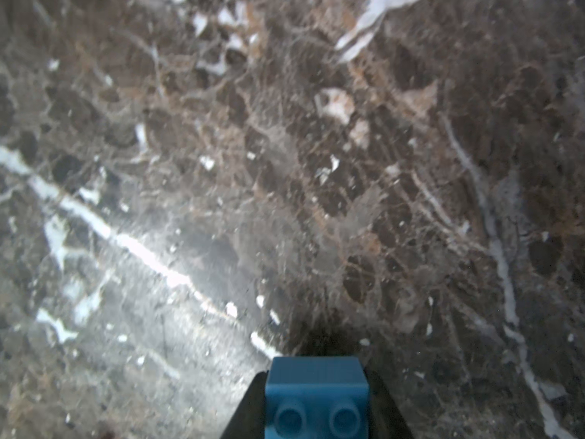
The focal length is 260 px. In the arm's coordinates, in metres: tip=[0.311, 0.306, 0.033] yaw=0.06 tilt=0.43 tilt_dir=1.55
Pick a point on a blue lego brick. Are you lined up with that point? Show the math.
Blue lego brick: at (315, 408)
Spot straight below the gripper: (313, 385)
Error right in the image ≈ -0.001 m
Error up in the image ≈ 0.003 m
Image right, in the arm's axes = (cos(yaw), sin(yaw)) = (cos(0.06), sin(0.06)) = (0.998, 0.060)
Image up, in the arm's axes = (-sin(yaw), cos(yaw)) = (-0.060, 0.998)
Move = error right × image right + error up × image up = -0.001 × (0.998, 0.060) + 0.003 × (-0.060, 0.998) = (-0.001, 0.003) m
Goal = tip + move = (0.311, 0.306) + (-0.001, 0.003) = (0.310, 0.309) m
Length of the move = √((-0.001)² + 0.003²) = 0.003 m
Lined up (within 0.02 m)? 0.003 < 0.02, so yes
